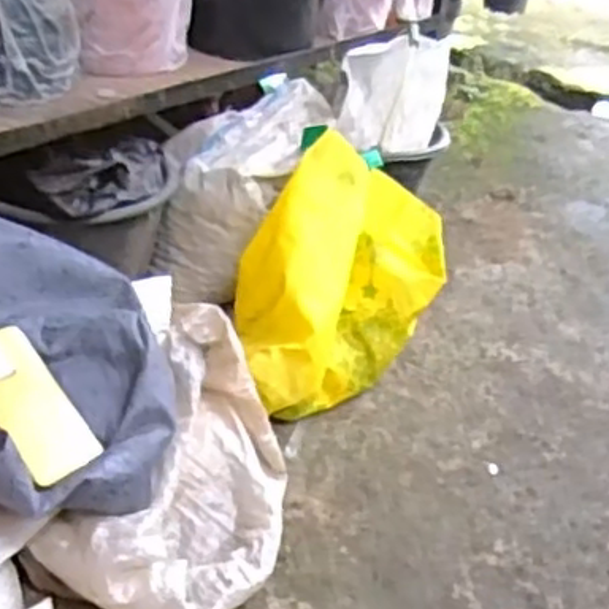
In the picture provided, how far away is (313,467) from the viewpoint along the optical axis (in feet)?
3.64

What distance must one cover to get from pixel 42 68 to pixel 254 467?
0.55 meters

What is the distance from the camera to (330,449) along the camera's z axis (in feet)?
3.75

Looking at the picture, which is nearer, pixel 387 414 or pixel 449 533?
pixel 449 533

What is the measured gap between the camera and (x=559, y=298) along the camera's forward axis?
1493 millimetres

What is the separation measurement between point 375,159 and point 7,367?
0.63m

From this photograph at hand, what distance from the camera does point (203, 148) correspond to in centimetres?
133.0

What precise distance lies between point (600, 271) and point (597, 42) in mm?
1330

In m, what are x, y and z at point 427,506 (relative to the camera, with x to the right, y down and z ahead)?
(0.140, 0.230, 1.071)

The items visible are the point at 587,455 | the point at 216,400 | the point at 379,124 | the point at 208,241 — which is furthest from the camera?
the point at 379,124

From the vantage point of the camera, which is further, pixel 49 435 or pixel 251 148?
pixel 251 148

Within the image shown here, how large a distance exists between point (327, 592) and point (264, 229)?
1.564ft

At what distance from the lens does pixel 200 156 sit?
131.4cm

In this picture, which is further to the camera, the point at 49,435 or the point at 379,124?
the point at 379,124

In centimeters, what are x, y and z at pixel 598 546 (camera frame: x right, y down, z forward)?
(33.0, 27.1, 105.8)

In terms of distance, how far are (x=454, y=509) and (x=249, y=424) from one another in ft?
0.83

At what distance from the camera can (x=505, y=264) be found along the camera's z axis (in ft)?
5.20

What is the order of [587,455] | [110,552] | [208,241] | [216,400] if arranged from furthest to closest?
[208,241], [587,455], [216,400], [110,552]

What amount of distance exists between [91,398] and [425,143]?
0.78 meters

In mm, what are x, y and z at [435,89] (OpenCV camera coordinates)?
(205, -338, 1481)

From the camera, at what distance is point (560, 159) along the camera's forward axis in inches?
78.55

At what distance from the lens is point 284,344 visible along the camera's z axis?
44.65 inches

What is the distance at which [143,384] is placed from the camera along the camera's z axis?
0.94 m
